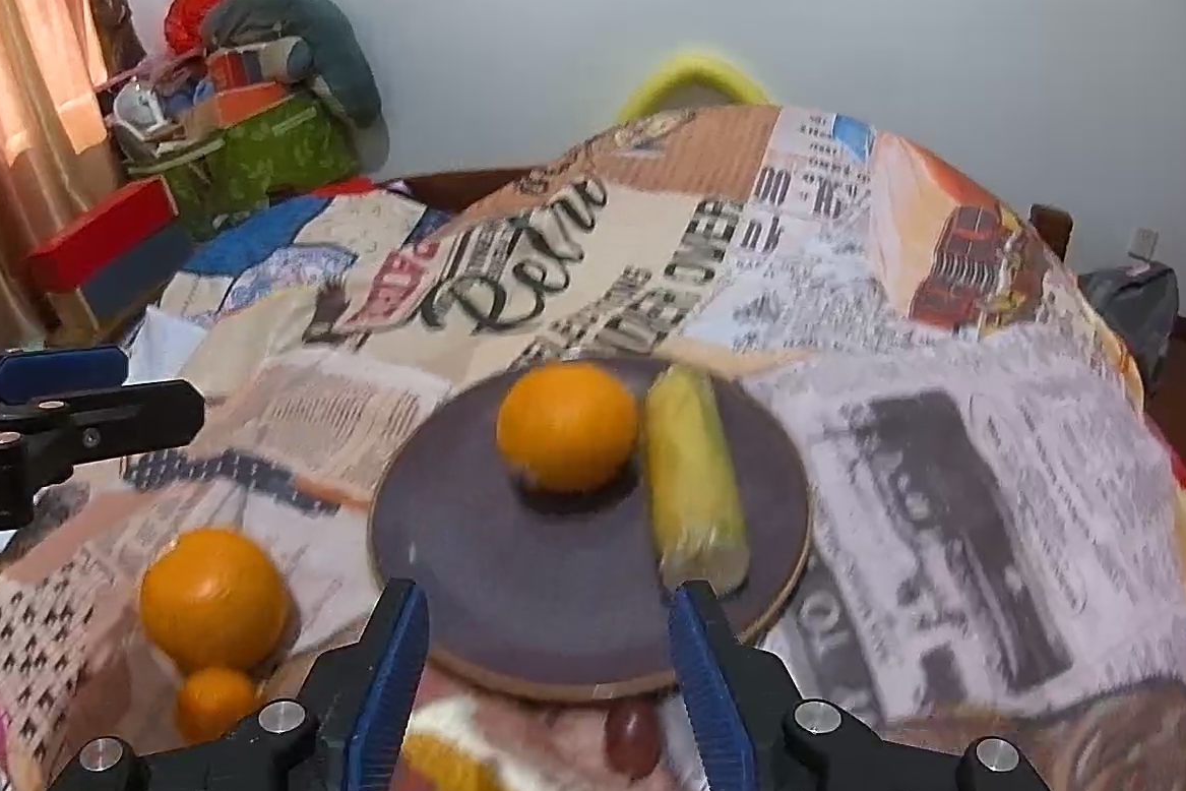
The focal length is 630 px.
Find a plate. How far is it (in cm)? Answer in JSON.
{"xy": [542, 595], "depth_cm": 25.0}
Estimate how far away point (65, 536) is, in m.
0.31
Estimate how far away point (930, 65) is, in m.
1.02
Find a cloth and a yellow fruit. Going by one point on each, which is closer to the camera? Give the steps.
Cloth: at (1010, 571), depth ≈ 22.0 cm
Yellow fruit: at (564, 429), depth ≈ 26.1 cm
Comparison: 22.0 < 26.1
Answer: cloth
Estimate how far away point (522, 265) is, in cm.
50.3
